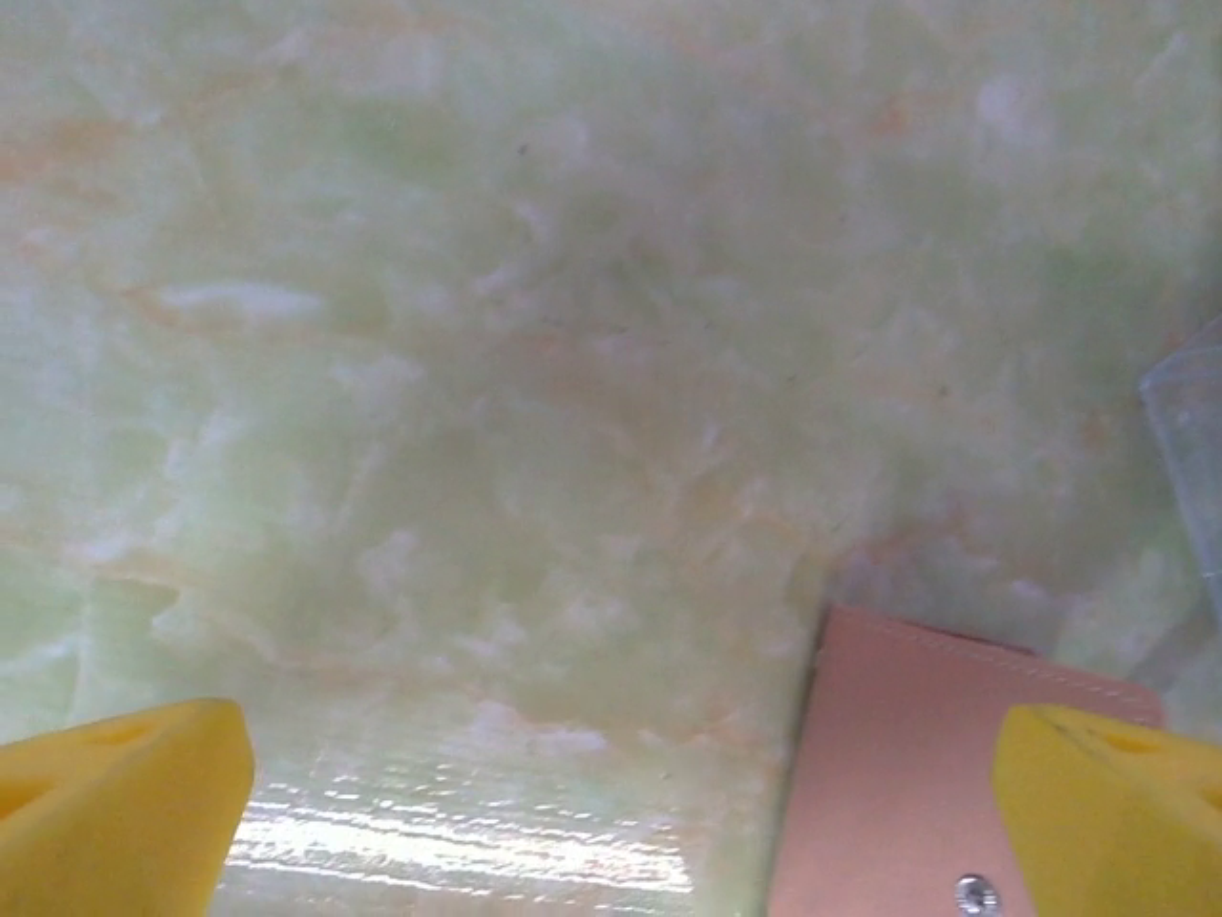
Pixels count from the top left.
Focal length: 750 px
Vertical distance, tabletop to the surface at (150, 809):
86 millimeters
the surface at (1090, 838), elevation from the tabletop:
121 millimeters
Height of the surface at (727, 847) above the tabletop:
0 millimeters
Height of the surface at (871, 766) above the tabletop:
20 millimeters
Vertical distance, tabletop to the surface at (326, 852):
0 millimeters
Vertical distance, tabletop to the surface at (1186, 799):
130 millimeters
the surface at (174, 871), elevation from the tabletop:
82 millimeters
